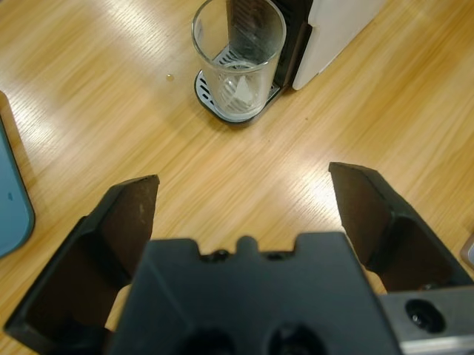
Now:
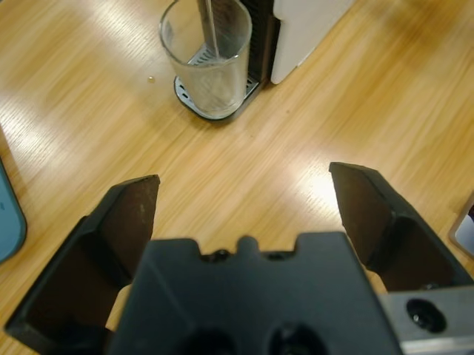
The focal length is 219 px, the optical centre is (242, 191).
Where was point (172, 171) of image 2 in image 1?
[187, 172]
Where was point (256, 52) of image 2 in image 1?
[282, 57]
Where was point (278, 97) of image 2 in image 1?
[298, 104]
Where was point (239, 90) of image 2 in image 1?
[263, 94]
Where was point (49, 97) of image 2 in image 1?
[65, 88]
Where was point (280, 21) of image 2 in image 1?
[312, 27]
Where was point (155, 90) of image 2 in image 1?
[174, 88]
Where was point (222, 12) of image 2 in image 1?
[252, 15]
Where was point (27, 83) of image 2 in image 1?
[42, 72]
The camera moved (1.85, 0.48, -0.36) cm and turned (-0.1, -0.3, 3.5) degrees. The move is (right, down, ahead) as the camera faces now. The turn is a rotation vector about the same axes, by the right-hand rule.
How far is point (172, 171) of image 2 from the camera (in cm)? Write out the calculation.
Same point in image 1: (187, 172)
Lens distortion: small
Without the rotation = (187, 172) rotated by (0.1, 0.3, -3.5) degrees = (187, 175)
Disparity in x = 187 − 172 = 15 px
Pixels from centre = 187 − 242 = -55 px
Depth = (focal length × move right − pixels from centre × move ahead) ÷ disparity = (219 × 1.85 − (-55) × (-0.36)) ÷ 15 = (405.15 − 19.8) ÷ 15 = 385.35 ÷ 15 = 25.7 cm
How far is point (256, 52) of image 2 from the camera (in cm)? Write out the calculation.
Same point in image 1: (282, 57)
Lens distortion: small
Without the rotation = (282, 57) rotated by (0.1, 0.3, -3.5) degrees = (275, 54)
Disparity in x = 275 − 256 = 19 px
Pixels from centre = 275 − 242 = 33 px
Depth = (focal length × move right − pixels from centre × move ahead) ÷ disparity = (219 × 1.85 − 33 × (-0.36)) ÷ 19 = (405.15 − (-11.88)) ÷ 19 = 417.03 ÷ 19 = 21.9 cm
